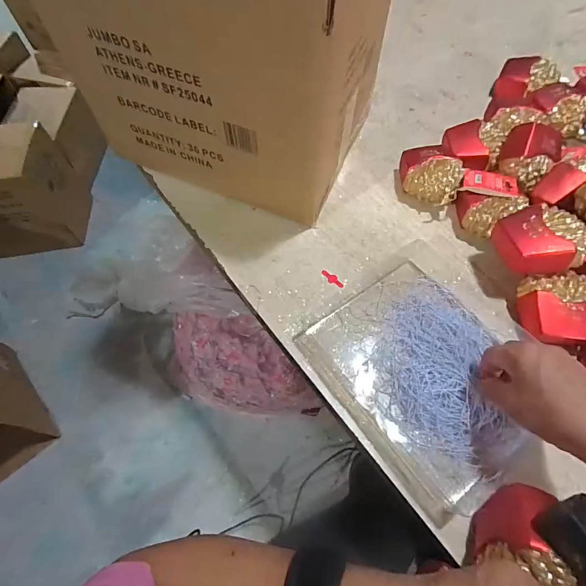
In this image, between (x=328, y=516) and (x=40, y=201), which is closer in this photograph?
(x=328, y=516)

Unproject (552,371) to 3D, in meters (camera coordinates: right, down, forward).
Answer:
(0.189, 0.057, 0.256)

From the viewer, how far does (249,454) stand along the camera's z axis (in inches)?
38.26

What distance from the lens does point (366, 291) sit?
1.326ft

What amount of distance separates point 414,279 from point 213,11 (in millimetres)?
337

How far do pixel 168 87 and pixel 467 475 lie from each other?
0.476 metres

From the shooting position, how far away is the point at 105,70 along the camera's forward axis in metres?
0.392

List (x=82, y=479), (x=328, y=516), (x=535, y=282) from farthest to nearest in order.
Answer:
1. (x=82, y=479)
2. (x=328, y=516)
3. (x=535, y=282)

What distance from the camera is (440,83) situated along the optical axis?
607 mm

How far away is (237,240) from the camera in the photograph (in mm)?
449

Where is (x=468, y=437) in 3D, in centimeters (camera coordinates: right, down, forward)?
(16.1, 13.2, 32.3)

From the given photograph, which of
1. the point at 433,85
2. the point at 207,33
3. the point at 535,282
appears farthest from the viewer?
the point at 433,85

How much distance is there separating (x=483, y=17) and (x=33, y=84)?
65.26 inches

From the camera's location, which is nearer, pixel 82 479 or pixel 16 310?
pixel 82 479

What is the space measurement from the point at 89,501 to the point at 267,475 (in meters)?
0.481

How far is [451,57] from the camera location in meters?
0.638

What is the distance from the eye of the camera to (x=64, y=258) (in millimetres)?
1139

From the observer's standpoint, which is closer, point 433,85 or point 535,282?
point 535,282

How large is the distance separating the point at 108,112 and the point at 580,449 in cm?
58.8

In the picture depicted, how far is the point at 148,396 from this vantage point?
1038mm

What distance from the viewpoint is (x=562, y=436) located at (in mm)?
237

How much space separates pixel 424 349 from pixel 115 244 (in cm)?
116.3

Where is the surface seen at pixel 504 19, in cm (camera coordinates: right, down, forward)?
(39.5, -51.1, 65.9)
